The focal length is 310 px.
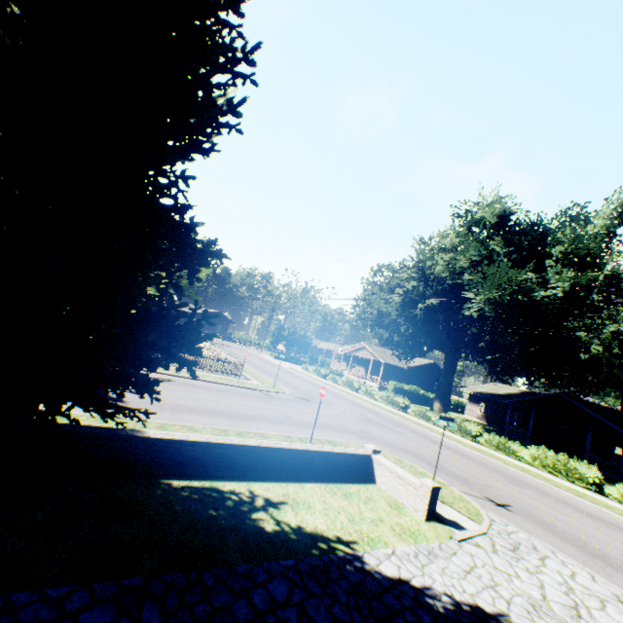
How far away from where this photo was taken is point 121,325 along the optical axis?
6.07 m

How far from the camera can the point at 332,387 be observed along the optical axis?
114ft

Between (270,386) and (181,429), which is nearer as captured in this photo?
(181,429)

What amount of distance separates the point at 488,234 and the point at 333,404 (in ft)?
71.9

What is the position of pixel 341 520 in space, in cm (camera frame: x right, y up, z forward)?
(72, -505, 753)

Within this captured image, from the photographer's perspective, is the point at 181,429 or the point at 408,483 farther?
the point at 181,429

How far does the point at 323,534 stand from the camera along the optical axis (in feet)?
22.1

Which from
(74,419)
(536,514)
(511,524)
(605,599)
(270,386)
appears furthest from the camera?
(270,386)

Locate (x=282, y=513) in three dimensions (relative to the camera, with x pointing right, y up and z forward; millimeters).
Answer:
(-659, -4633, 7145)

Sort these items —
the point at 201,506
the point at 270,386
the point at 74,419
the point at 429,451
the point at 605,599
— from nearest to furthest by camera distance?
1. the point at 74,419
2. the point at 201,506
3. the point at 605,599
4. the point at 429,451
5. the point at 270,386

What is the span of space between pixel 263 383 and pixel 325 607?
20.4m

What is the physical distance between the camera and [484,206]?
30.1m

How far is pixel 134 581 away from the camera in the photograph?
4.41 meters

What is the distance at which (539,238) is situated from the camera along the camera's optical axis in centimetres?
3084

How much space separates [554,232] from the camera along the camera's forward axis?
1124 inches

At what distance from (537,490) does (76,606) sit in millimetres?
18668

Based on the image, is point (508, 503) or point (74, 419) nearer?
point (74, 419)

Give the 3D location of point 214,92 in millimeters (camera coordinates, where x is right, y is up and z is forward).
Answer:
(-2200, 4963, 7074)

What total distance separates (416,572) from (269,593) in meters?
3.27

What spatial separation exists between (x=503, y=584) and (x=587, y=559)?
15.0 ft

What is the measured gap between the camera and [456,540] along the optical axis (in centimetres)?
800

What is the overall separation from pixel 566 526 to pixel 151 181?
55.7ft

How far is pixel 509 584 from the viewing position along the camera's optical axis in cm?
675
